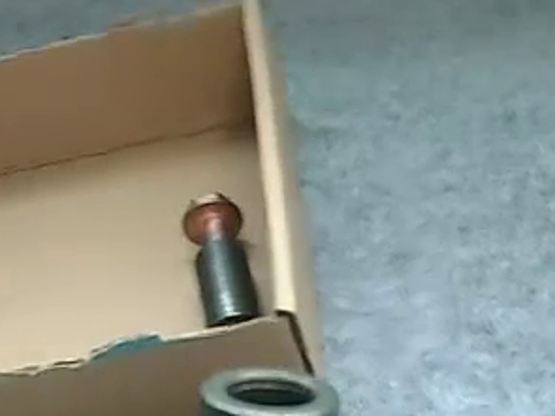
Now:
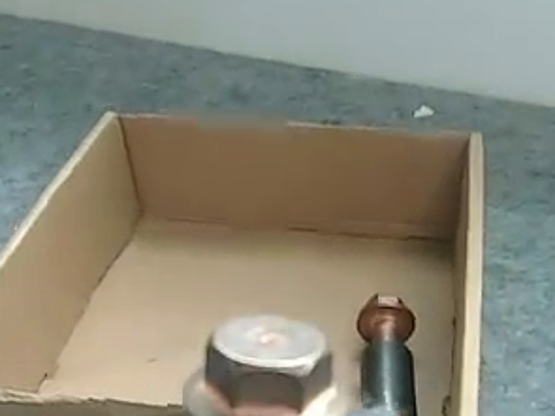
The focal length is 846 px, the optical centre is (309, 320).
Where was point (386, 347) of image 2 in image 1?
[216, 246]
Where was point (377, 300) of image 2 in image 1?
[196, 201]
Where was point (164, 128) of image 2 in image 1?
out of view
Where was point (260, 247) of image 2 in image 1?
[80, 177]
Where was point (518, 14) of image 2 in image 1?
out of view
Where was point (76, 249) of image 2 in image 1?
out of view
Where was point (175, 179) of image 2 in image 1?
out of view
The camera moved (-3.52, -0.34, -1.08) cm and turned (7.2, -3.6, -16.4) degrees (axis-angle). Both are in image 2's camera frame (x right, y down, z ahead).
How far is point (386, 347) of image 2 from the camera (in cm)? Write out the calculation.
Match in image 1: (216, 246)
Lens distortion: small
Without the rotation = (216, 246) rotated by (-7.2, 3.6, 16.4) degrees = (279, 336)
Shift in x = 279 − 386 = -107 px
Pixels from centre = 279 − 309 = -30 px
Depth = (focal length × move right − pixels from centre × move ahead) ÷ shift = (846 × (-3.52) − (-30) × (-1.08)) ÷ (-107) = (-2977.92 − 32.4) ÷ (-107) = -3010.32 ÷ (-107) = 28.1 cm
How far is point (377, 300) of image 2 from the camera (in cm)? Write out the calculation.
Match in image 1: (196, 201)
Lens distortion: small
Without the rotation = (196, 201) rotated by (-7.2, 3.6, 16.4) degrees = (273, 288)
Shift in x = 273 − 377 = -104 px
Pixels from centre = 273 − 309 = -36 px
Depth = (focal length × move right − pixels from centre × move ahead) ÷ shift = (846 × (-3.52) − (-36) × (-1.08)) ÷ (-104) = (-2977.92 − 38.88) ÷ (-104) = -3016.8 ÷ (-104) = 29.0 cm
